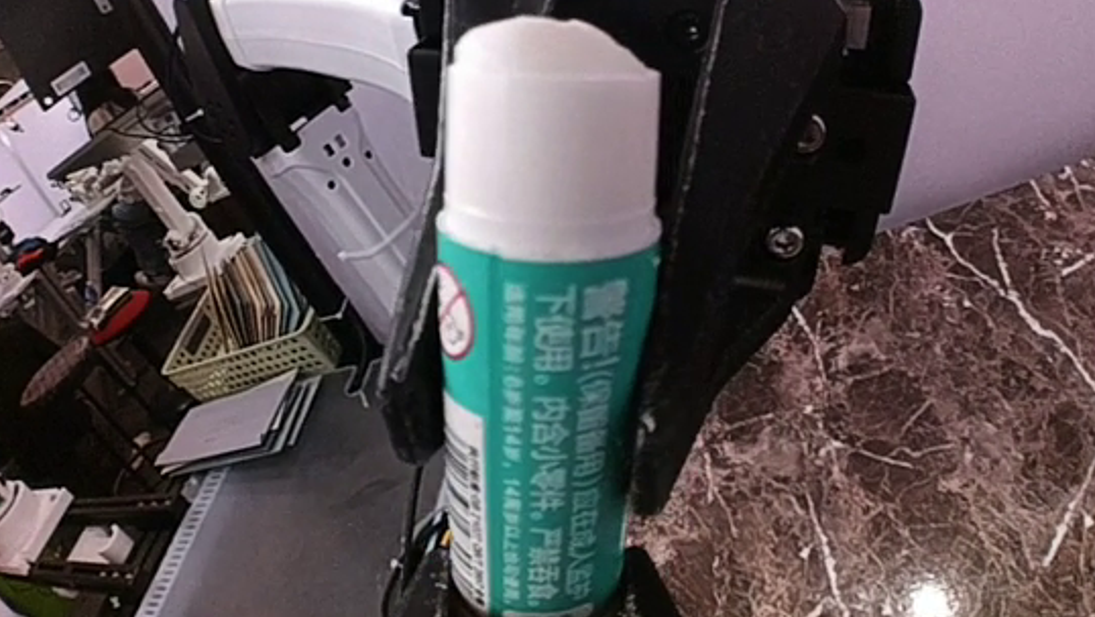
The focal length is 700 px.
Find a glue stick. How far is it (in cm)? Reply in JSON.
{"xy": [548, 227], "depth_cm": 6.4}
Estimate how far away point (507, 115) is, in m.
0.063
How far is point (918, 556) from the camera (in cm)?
35.2
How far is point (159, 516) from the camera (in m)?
0.699
